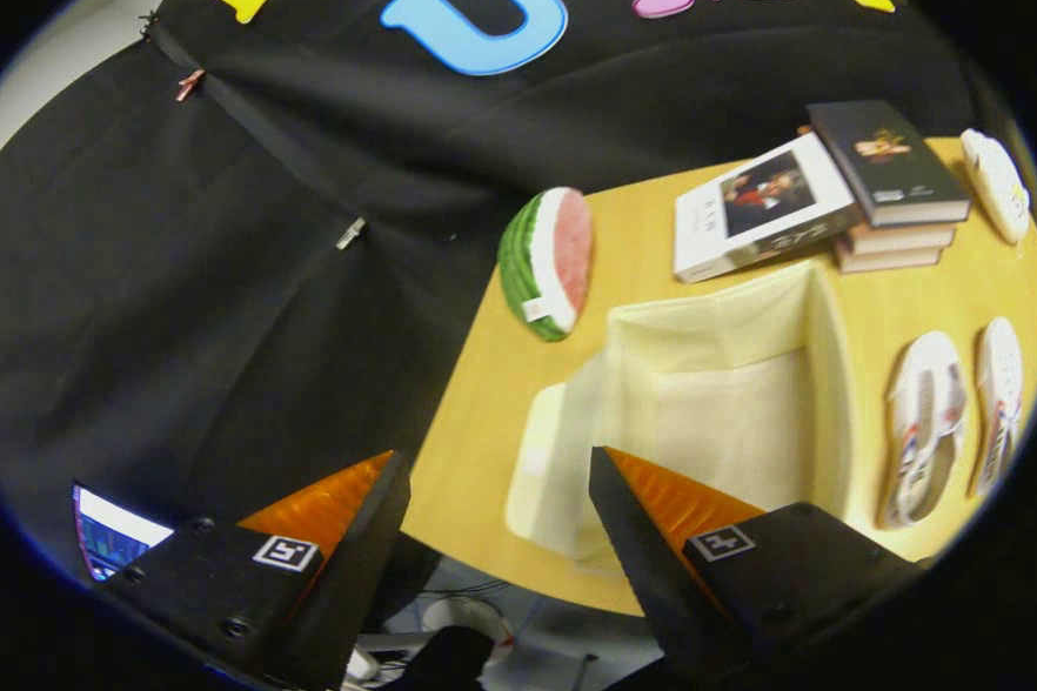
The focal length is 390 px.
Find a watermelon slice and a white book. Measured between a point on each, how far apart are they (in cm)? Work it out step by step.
Watermelon slice: pixel (546, 262), depth ≈ 57.5 cm
White book: pixel (760, 206), depth ≈ 40.5 cm
Offset across the image ≈ 27.9 cm
Depth offset = 57.5 - 40.5 = 17.0 cm
Distance = sqrt(offset across the image^2 + depth offset^2) = sqrt(27.9^2 + 17.0^2) = 32.7 cm
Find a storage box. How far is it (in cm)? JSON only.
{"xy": [736, 382], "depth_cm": 36.8}
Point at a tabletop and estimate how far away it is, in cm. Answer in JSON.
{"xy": [489, 394], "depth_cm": 63.5}
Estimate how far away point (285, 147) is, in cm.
82.1
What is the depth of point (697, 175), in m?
0.634
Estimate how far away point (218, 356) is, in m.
0.702
